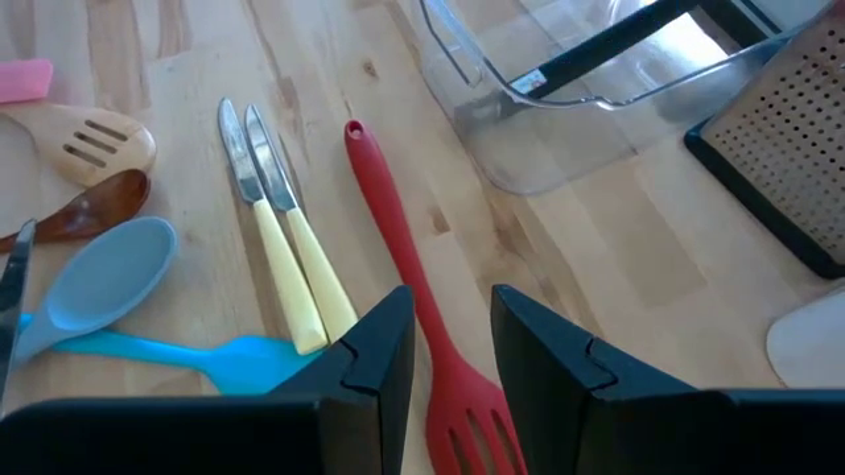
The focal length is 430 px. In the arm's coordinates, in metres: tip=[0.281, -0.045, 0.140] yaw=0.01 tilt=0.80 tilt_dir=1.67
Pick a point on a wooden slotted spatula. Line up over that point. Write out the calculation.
Wooden slotted spatula: pixel (95, 143)
Where the gripper would land: (465, 376)
Gap right in the image ≈ -0.266 m
Gap up in the image ≈ 0.165 m
Image right, in the arm's axes = (cos(yaw), sin(yaw)) = (cos(0.01), sin(0.01)) = (1.000, 0.010)
Image up, in the arm's axes = (-sin(yaw), cos(yaw)) = (-0.010, 1.000)
Move = gap right × image right + gap up × image up = -0.266 × (1.000, 0.010) + 0.165 × (-0.010, 1.000) = (-0.268, 0.162) m
Goal = tip + move = (0.281, -0.045) + (-0.268, 0.162) = (0.013, 0.117) m
Length of the move = √((-0.268)² + 0.162²) = 0.313 m
Lined up already (within 0.02 m)? 0.313 ≥ 0.02, so no
